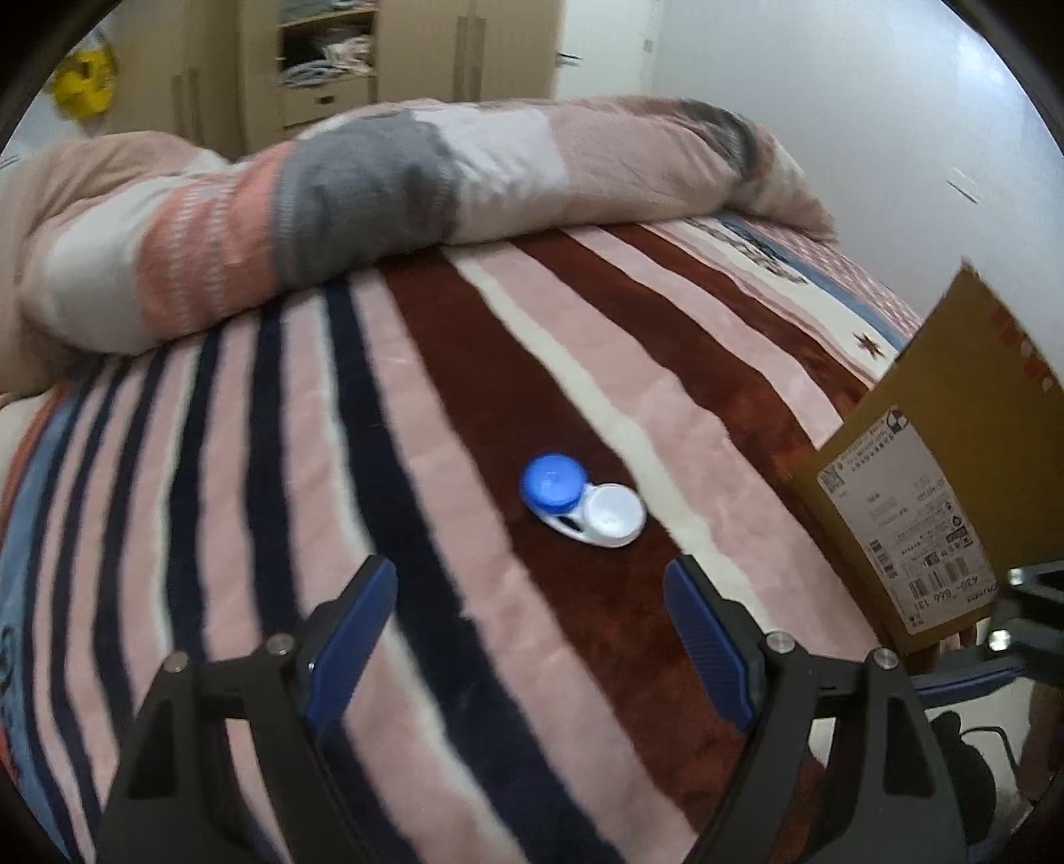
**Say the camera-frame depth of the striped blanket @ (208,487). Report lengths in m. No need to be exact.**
0.20 m

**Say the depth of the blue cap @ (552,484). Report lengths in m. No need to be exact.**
0.20 m

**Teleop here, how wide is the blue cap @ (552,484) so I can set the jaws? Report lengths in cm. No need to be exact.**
3 cm

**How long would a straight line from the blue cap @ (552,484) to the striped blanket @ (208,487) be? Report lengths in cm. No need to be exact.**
22 cm

